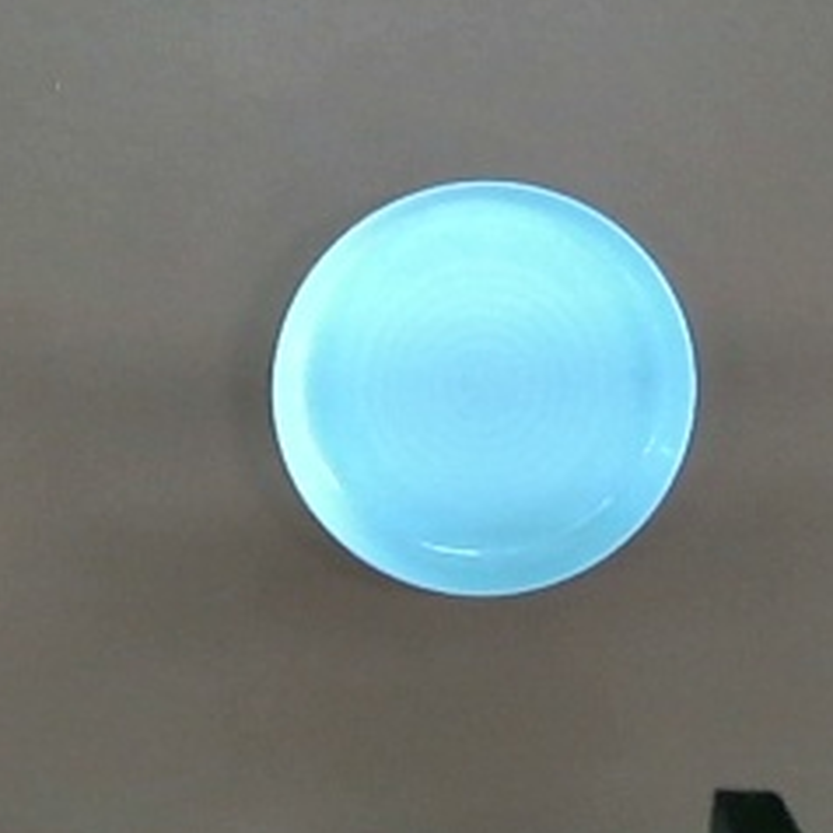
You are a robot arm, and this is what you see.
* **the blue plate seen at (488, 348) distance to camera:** 602 mm
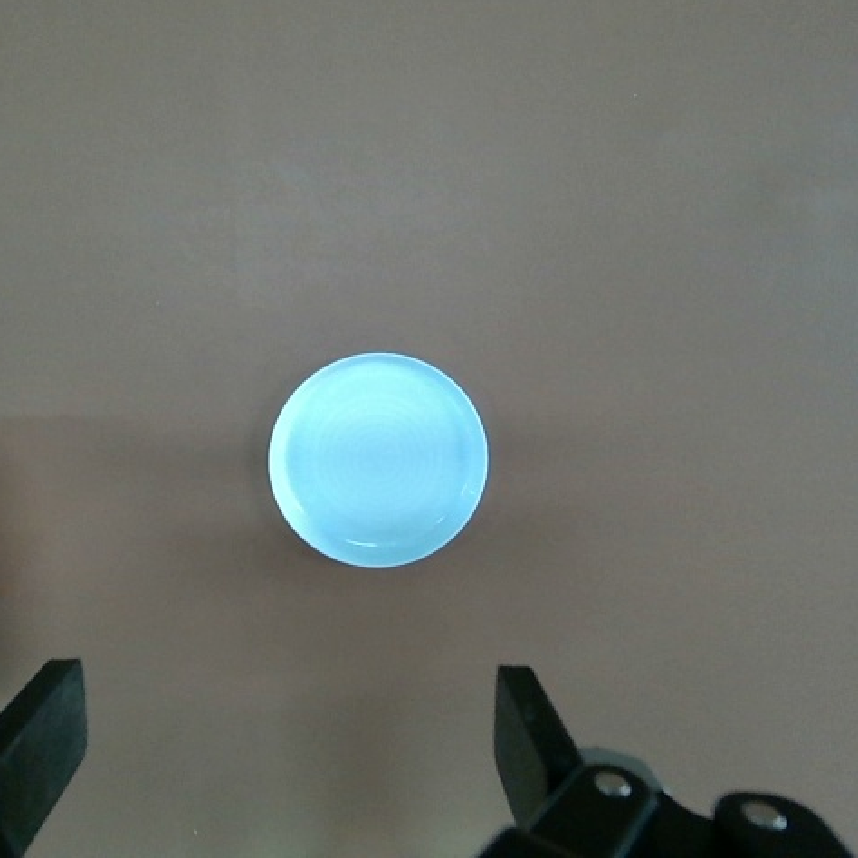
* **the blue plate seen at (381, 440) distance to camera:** 601 mm
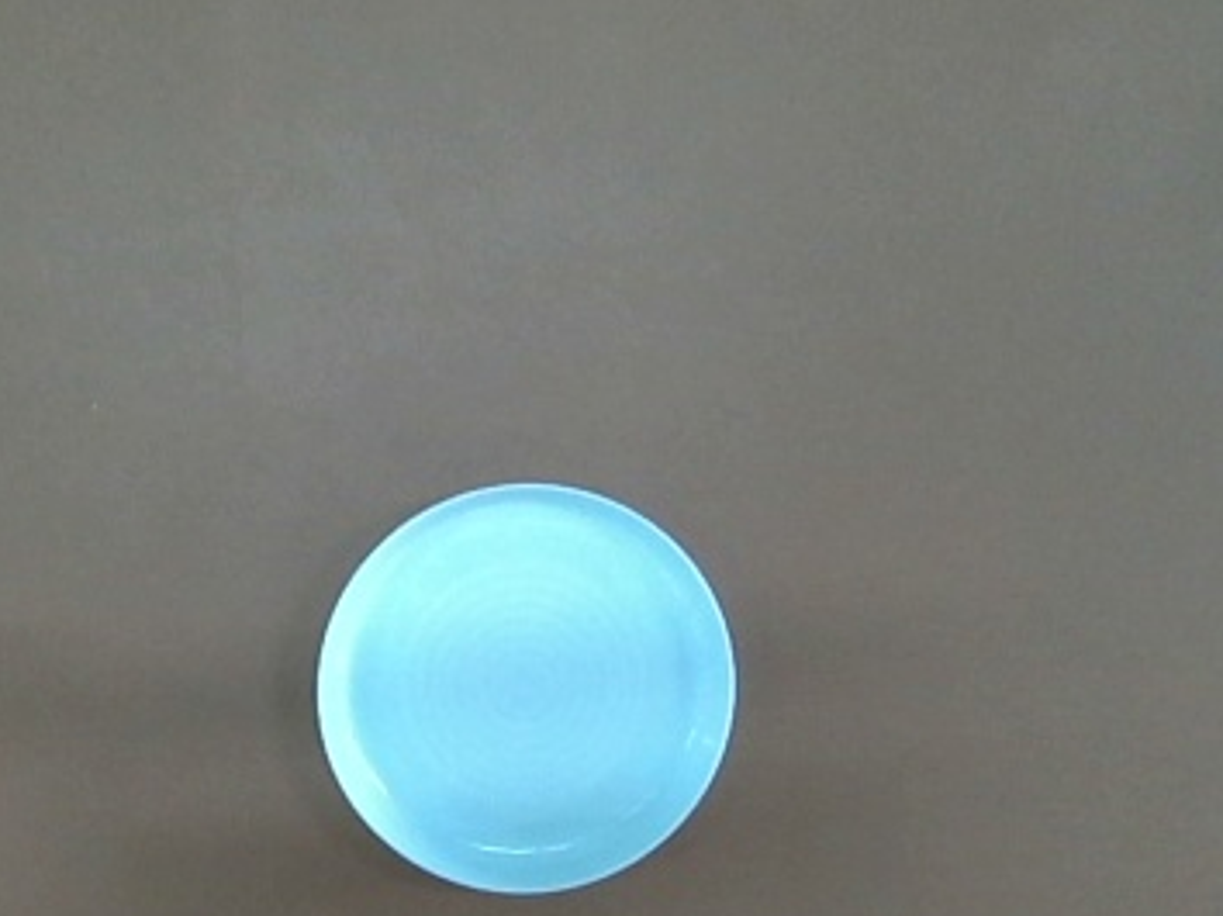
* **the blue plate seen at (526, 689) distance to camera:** 604 mm
